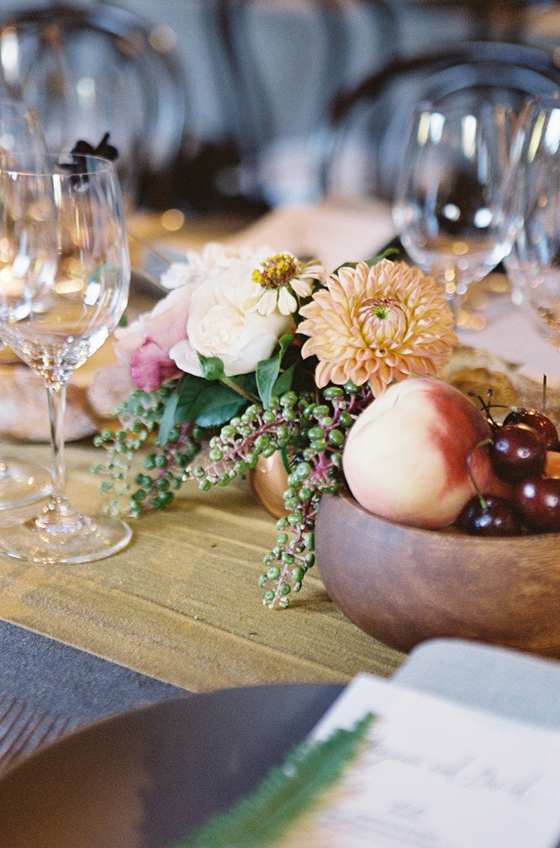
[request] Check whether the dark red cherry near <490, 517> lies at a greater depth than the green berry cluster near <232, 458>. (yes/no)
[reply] No.
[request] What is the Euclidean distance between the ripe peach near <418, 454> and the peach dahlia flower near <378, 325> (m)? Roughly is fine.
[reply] 0.09
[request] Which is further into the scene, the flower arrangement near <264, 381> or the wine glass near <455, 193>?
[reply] wine glass
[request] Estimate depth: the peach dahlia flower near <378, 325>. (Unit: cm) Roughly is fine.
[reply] 71
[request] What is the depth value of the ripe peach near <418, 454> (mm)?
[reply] 650
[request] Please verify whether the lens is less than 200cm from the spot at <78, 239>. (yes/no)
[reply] Yes.
